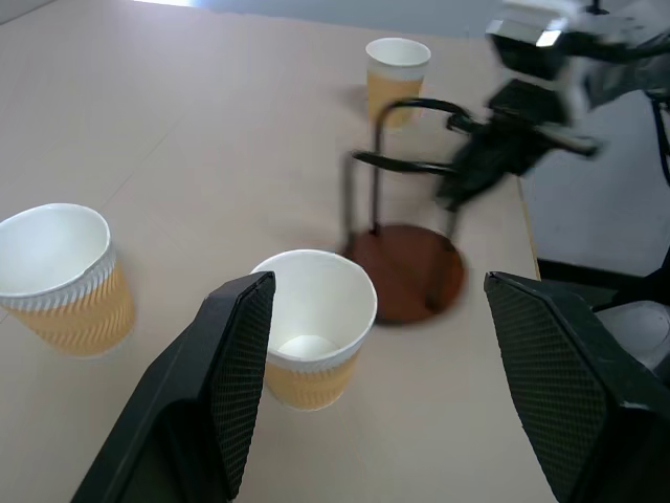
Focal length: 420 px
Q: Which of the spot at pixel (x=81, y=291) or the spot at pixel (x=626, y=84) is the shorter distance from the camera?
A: the spot at pixel (x=81, y=291)
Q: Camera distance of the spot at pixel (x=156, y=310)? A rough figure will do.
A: 30 cm
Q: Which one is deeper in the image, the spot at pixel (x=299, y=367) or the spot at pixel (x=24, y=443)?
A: the spot at pixel (x=24, y=443)
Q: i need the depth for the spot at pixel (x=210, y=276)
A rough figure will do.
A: 32 cm
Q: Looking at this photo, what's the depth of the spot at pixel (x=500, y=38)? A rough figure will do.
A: 24 cm
